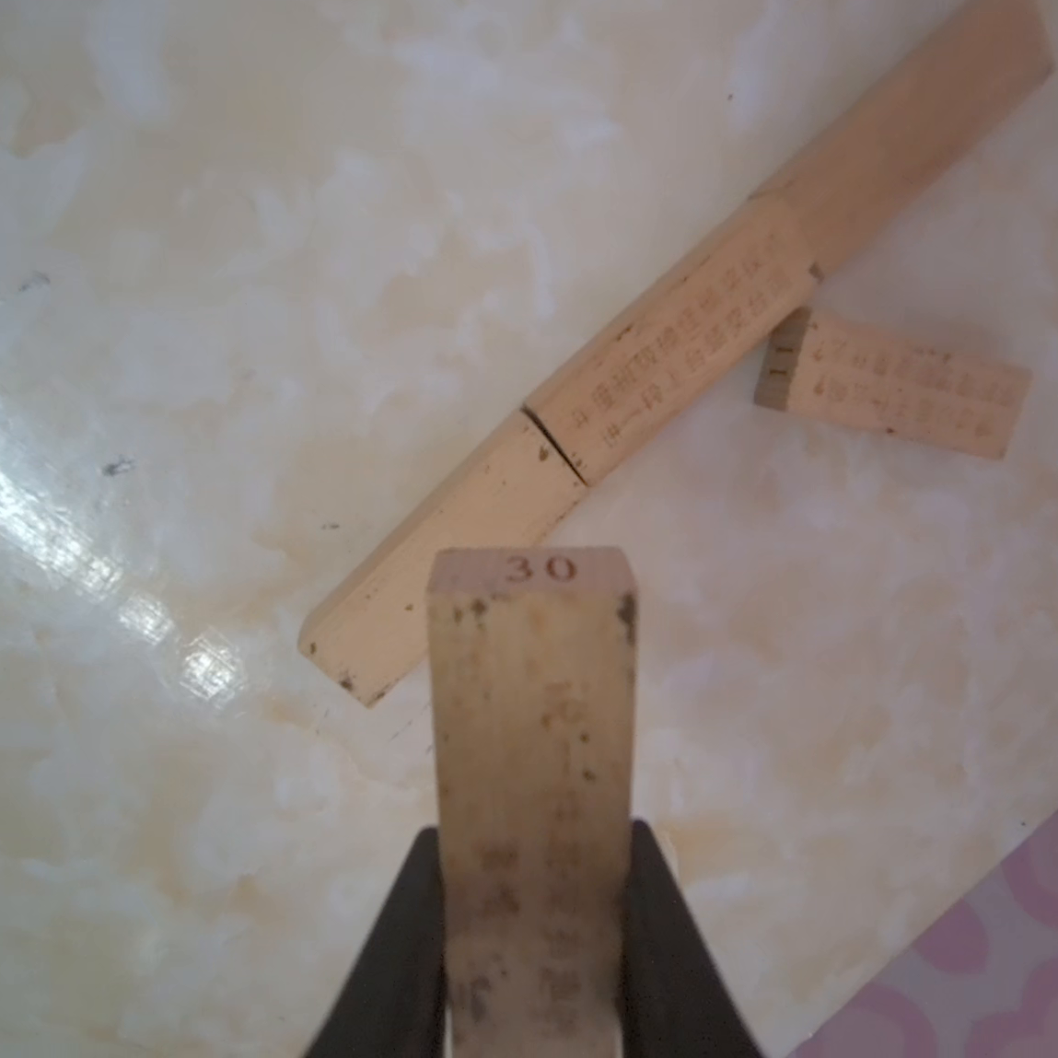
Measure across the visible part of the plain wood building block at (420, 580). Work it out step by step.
True size ≈ 7.5 cm
Opposite edges: (327, 673), (554, 449)
Size in the image = sqrt((554 - 327)^2 + (673 - 449)^2) = 319 px
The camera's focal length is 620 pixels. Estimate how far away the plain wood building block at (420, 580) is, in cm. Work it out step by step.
Distance from the camera = focal length * true size / size in the image = 620 * 7.5 / 319 = 14.6 cm
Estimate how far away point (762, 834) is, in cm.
21.7
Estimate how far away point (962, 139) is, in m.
0.152
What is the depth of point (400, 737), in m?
0.176
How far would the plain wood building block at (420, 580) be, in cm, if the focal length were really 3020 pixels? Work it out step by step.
Distance from the camera = focal length * true size / size in the image = 3020 * 7.5 / 319 = 71.0 cm
